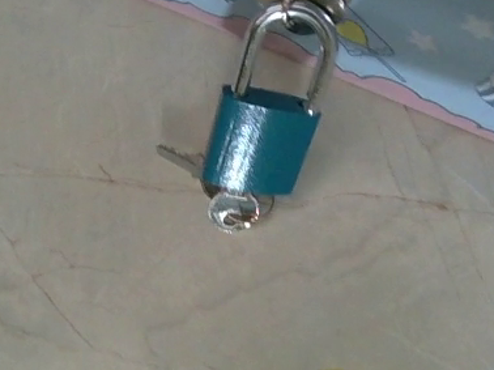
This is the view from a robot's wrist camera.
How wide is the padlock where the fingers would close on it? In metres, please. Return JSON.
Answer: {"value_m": 0.02}
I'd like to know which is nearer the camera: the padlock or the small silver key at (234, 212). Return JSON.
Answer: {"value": "padlock"}
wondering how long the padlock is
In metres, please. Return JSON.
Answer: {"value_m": 0.05}
